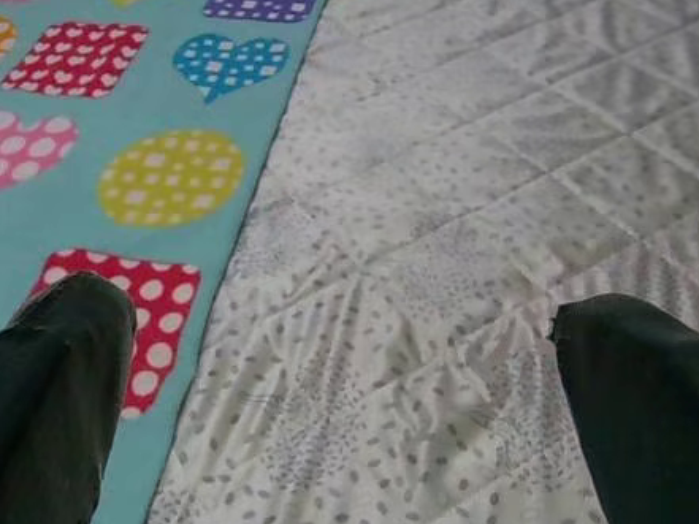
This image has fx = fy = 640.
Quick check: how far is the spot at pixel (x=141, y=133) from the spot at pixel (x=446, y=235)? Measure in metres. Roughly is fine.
About 0.31 m.

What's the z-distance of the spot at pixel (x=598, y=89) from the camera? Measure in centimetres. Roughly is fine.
Depth: 65 cm.

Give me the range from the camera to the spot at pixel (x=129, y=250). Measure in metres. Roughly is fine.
The camera is 0.51 m from the spot at pixel (x=129, y=250).

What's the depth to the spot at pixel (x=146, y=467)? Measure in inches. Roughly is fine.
That's 16 in.

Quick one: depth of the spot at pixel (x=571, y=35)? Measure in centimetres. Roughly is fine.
72 cm or so.

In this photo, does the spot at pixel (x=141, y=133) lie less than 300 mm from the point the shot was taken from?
No

